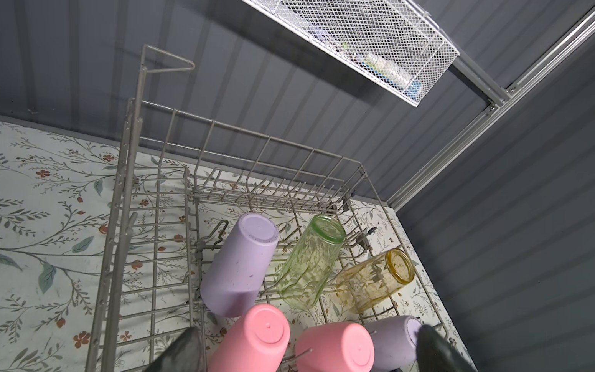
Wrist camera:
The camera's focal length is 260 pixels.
**What's the distance to the spot at [85, 73] from the camera position in cm? Round it.**
46

**Give me the range from the camera to the spot at [435, 255]. I need it in cm. Round it.**
82

**is the spot at [232, 95] more distant from the lens than the spot at [480, 92]**
no

**So how far away from us is the spot at [12, 54] in this picture in cm? Round it.**
42

**How much further from the lens than the spot at [249, 316] is the spot at [89, 244] in cm? Round it.**
10

**How far is it from the spot at [232, 95] over to the spot at [249, 316] in cm? Round it.**
41

